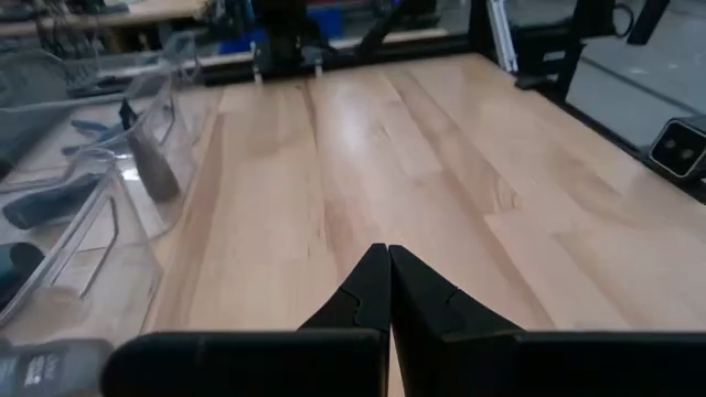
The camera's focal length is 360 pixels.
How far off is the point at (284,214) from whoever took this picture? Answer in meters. 0.347 meters
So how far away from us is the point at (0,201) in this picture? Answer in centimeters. 39.4 centimeters
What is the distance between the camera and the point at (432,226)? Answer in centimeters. 31.8 centimeters
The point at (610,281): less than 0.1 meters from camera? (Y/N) N
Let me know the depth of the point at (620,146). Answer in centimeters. 39.3 centimeters
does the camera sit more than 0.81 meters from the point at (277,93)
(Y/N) N
